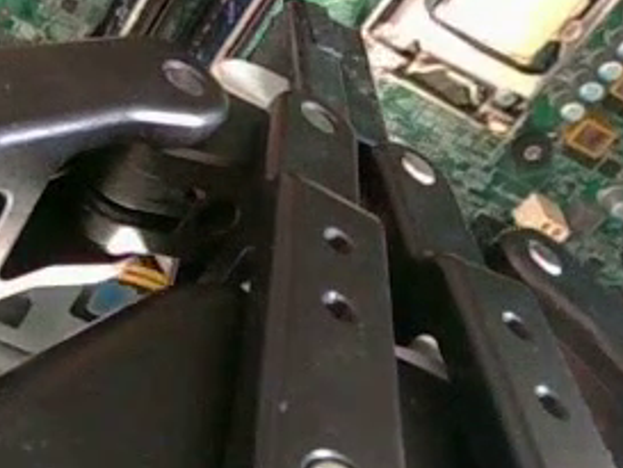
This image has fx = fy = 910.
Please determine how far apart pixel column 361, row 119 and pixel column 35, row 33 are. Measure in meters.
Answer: 0.13 m
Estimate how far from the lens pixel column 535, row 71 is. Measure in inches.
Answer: 9 in
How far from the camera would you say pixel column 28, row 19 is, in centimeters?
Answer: 23 cm
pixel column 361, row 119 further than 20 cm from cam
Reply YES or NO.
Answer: NO
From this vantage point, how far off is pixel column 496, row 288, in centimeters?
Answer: 10 cm
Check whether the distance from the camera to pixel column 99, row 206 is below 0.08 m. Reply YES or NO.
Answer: NO
